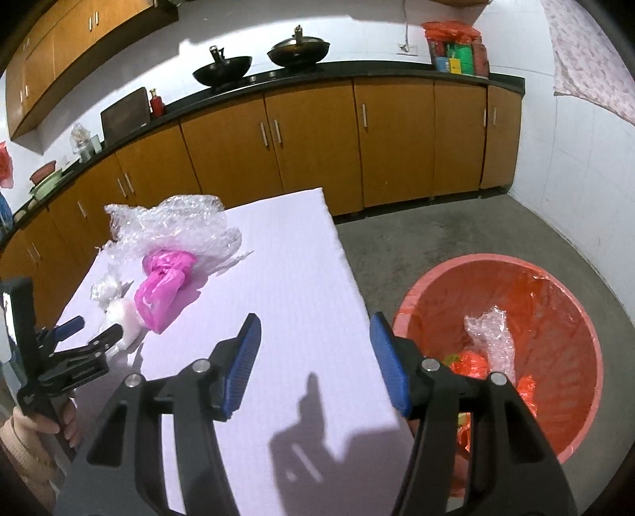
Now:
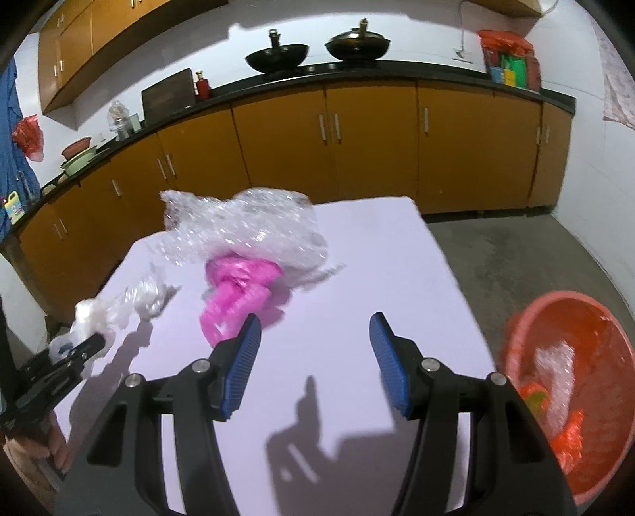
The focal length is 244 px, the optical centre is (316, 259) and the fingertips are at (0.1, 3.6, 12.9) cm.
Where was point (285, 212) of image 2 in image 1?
[196, 212]
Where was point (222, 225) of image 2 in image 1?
[148, 227]
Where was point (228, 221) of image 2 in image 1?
[152, 223]
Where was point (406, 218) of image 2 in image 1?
[312, 207]
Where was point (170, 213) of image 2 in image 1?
[113, 223]
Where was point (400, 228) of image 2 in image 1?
[305, 216]
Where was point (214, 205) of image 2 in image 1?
[142, 212]
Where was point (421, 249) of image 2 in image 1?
[317, 231]
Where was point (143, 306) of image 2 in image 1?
[107, 299]
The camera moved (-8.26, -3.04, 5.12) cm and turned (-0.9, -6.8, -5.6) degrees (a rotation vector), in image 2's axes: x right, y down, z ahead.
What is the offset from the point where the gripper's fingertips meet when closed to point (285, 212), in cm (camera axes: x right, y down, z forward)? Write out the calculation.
In image 1: (196, 212)
Lens distortion: too large to triangulate
Depth ≈ 25.9 cm
Right of the camera ≈ -3.4 cm
Down from the camera ≈ -5.1 cm
From the fingertips = (right, down, depth) − fingertips = (-3.4, -5.1, 25.9) − (0.1, 3.6, 12.9) = (-3.5, -8.7, 13.0) cm
Between the fingers? no
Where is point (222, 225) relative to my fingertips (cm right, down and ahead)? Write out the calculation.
In image 1: (148, 227)
Lens distortion: too large to triangulate
Depth ≈ 22.2 cm
Right of the camera ≈ -9.1 cm
Down from the camera ≈ -3.2 cm
From the fingertips = (right, down, depth) − fingertips = (-9.1, -3.2, 22.2) − (0.1, 3.6, 12.9) = (-9.2, -6.8, 9.3) cm
Between the fingers? no
